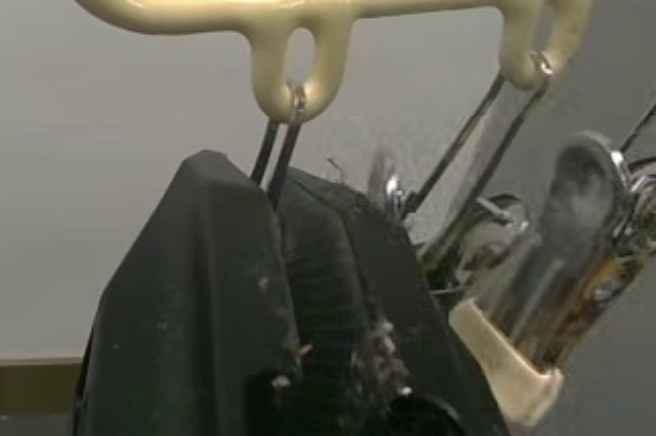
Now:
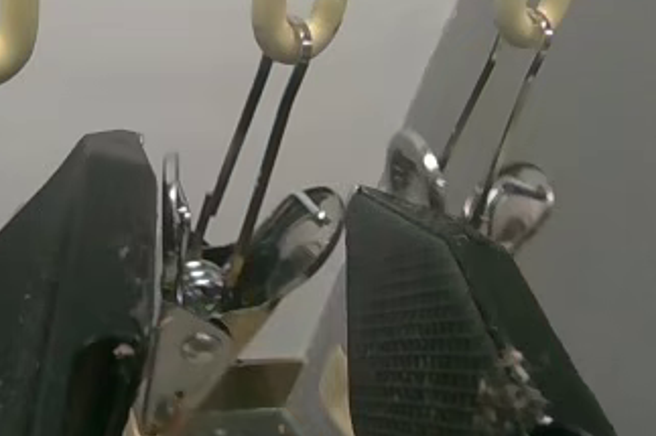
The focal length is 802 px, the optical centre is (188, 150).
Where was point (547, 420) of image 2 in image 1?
on the gripper
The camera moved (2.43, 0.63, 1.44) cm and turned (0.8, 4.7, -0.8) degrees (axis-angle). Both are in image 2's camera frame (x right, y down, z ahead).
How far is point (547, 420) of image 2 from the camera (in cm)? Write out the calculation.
Same point in image 1: it moves with the camera, so can't triangulate
Estimated depth: about 6.1 cm
